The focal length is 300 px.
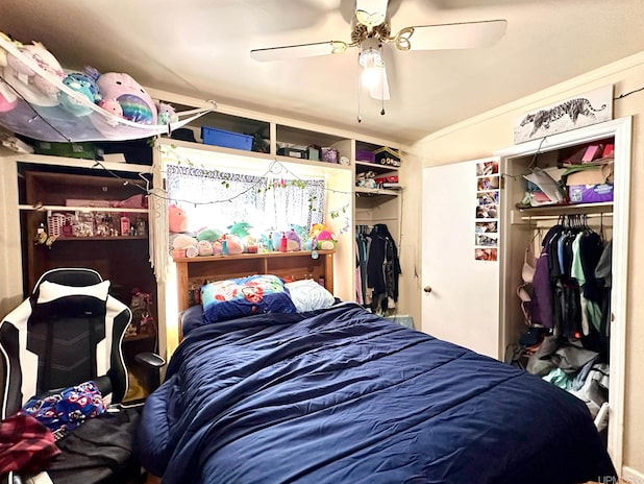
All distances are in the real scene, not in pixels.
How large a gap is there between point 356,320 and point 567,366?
1.60 metres

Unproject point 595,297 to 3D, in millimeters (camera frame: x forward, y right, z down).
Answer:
(2037, 1875, 381)

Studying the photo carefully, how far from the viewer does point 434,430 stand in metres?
1.03

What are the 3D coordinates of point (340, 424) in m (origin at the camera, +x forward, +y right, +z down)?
(1.07, 0.07, 0.65)

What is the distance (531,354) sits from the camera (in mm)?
2473

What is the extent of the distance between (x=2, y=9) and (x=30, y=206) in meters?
0.93

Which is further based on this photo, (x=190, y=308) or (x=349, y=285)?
(x=349, y=285)

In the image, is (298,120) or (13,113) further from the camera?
(298,120)

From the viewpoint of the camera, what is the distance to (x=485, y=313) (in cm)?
249

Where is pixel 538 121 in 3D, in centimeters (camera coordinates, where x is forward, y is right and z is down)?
(218, 159, -88)

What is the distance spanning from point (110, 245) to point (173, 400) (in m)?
1.26

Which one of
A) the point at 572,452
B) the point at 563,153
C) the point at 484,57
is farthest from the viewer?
the point at 563,153

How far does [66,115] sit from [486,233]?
2.78 metres

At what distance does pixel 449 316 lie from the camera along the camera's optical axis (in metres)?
2.77

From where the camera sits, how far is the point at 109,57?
66.4 inches

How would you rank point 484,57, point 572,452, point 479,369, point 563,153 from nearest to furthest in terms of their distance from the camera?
point 572,452, point 479,369, point 484,57, point 563,153

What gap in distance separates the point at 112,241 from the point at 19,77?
1272 millimetres

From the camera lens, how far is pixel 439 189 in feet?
9.20

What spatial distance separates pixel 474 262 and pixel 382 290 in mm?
1038

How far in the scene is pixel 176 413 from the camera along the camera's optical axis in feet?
4.63

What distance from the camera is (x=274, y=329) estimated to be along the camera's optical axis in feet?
6.52

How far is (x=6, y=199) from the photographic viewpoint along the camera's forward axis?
1.65 metres
